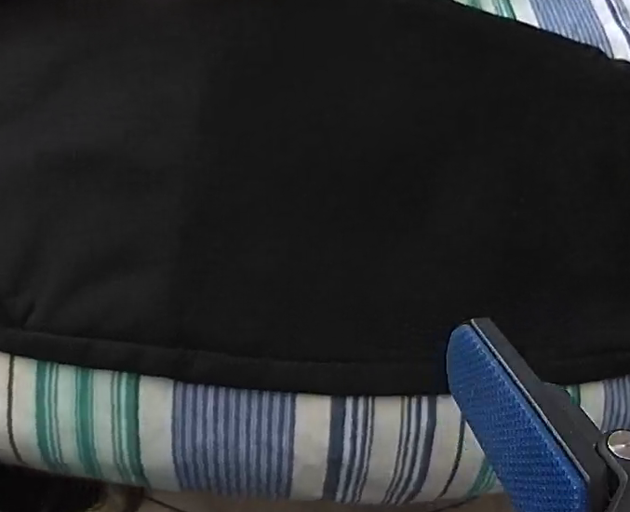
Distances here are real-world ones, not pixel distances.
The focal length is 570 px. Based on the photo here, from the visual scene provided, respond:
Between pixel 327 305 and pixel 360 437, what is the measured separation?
0.190 ft

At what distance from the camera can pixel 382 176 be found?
261 millimetres

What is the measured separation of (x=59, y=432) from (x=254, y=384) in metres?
0.087

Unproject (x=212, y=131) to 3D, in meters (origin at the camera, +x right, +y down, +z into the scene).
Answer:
(-0.047, -0.057, 0.259)

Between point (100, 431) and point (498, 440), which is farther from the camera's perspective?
point (100, 431)

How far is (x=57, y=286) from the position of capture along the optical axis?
0.235 metres

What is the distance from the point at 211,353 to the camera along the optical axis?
0.231 metres

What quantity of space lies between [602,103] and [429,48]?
0.105m

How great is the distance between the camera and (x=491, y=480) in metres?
0.245

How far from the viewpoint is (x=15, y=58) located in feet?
0.902

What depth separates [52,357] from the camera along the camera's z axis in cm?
22.7

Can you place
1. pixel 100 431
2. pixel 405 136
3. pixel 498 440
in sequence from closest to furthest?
pixel 498 440, pixel 100 431, pixel 405 136

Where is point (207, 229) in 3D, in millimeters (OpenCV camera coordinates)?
(-46, -11, 245)

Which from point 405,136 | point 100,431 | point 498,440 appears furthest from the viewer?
point 405,136

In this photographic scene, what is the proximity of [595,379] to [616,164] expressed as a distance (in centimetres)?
11.1

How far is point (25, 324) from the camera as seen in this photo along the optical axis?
22.9 cm

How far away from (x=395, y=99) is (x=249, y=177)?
0.083 meters

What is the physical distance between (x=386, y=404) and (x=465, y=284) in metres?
0.062

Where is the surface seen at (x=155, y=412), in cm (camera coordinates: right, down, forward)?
(-6.3, 6.6, 22.6)

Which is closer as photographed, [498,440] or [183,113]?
[498,440]

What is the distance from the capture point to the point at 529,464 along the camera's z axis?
0.086 m

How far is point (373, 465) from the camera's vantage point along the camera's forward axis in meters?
0.234
